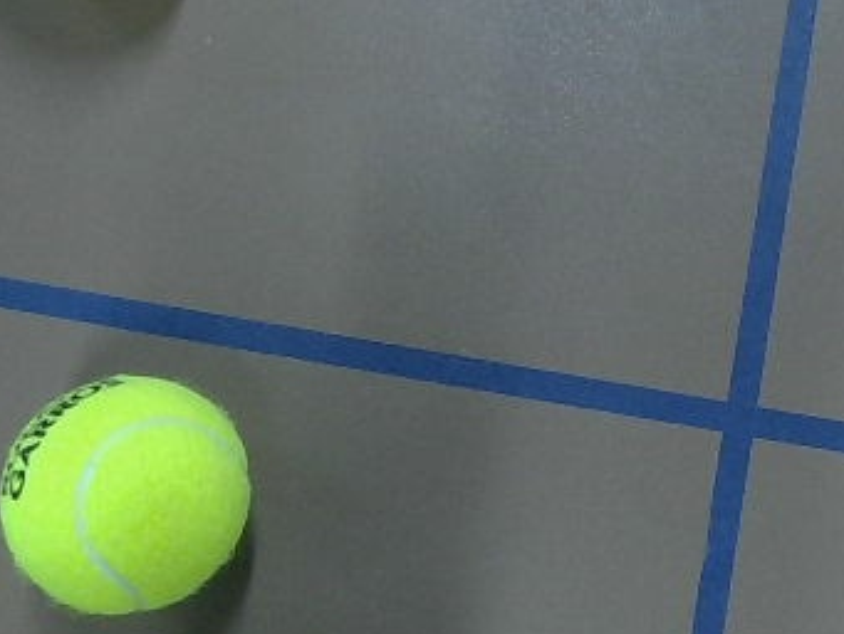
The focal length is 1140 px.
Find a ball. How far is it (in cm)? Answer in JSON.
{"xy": [124, 484], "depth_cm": 30.6}
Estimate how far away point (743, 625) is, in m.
0.368
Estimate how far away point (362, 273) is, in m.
0.380
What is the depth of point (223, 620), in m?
0.365
